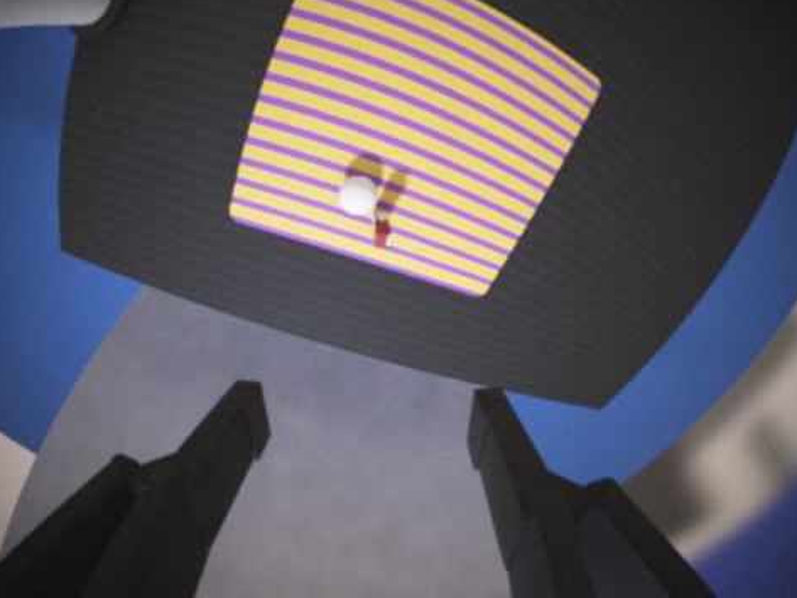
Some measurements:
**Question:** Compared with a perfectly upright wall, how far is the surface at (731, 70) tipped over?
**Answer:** Roughly 90°

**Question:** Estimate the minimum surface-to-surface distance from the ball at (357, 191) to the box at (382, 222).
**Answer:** Roughly 0.9 cm

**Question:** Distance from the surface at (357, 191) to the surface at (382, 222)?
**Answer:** Roughly 4.2 cm

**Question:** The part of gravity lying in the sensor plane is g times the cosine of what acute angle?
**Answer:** Roughly 54°

